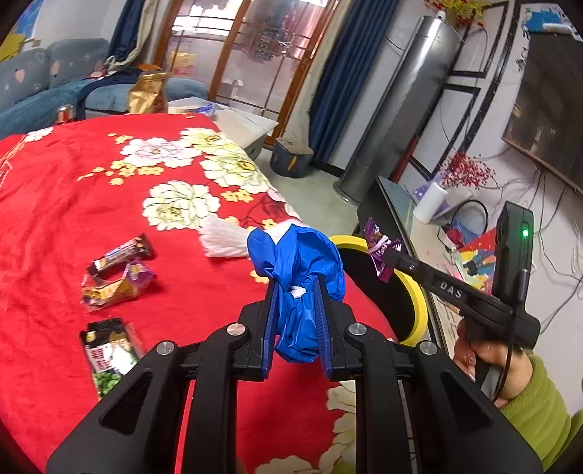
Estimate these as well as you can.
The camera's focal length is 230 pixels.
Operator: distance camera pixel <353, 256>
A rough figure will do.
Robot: 51 cm.
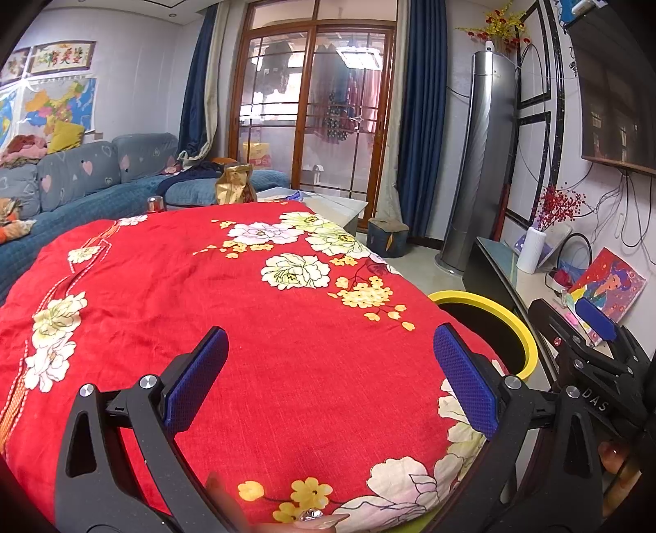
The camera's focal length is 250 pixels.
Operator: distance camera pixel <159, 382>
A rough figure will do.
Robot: 6 cm.
